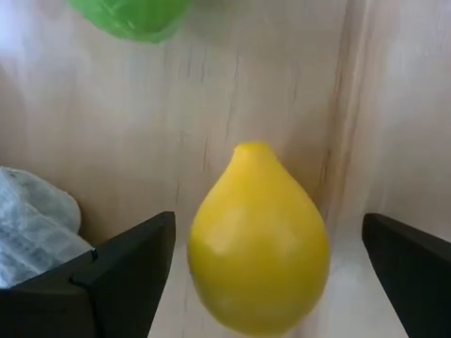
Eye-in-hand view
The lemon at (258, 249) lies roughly 1in from the fingertips.
